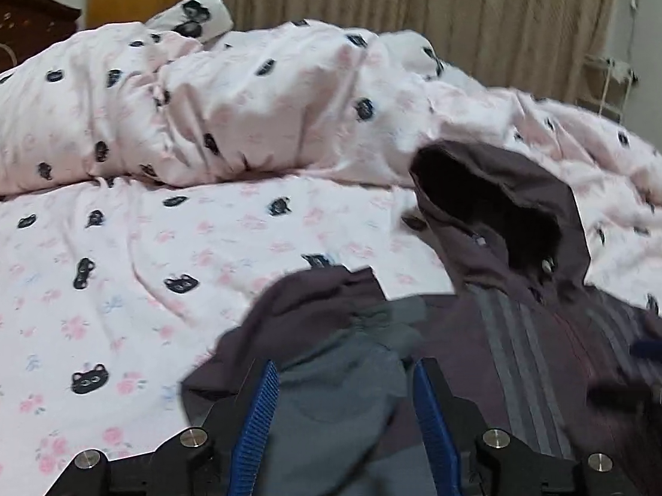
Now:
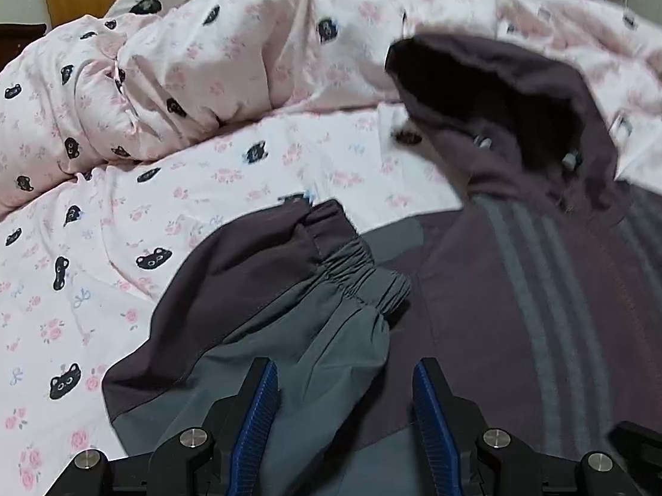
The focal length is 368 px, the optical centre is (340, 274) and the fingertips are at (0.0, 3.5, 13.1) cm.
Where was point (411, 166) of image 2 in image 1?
[417, 249]
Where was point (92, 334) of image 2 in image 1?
[123, 341]
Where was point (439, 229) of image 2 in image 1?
[438, 308]
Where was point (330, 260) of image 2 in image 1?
[364, 315]
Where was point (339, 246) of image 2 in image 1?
[372, 305]
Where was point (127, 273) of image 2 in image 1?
[158, 291]
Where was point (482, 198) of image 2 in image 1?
[474, 287]
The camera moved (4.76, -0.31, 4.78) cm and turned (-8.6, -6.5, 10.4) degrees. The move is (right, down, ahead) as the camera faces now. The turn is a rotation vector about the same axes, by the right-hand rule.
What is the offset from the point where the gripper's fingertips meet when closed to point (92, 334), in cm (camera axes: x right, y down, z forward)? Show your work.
Same point in image 1: (123, 341)
Lens distortion: too large to triangulate
Depth by eye ≈ 21.3 cm
Right of the camera ≈ -17.4 cm
Down from the camera ≈ 4.2 cm
From the fingertips = (right, down, depth) - fingertips = (-17.4, 4.2, 21.3) - (0.0, 3.5, 13.1) = (-17.4, 0.7, 8.2) cm
Between the fingers? no
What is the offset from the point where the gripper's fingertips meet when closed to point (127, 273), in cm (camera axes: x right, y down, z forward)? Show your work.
Same point in image 1: (158, 291)
Lens distortion: too large to triangulate
Depth by eye ≈ 26.2 cm
Right of the camera ≈ -17.2 cm
Down from the camera ≈ -0.1 cm
From the fingertips = (right, down, depth) - fingertips = (-17.2, -0.1, 26.2) - (0.0, 3.5, 13.1) = (-17.2, -3.6, 13.1) cm
Between the fingers? no
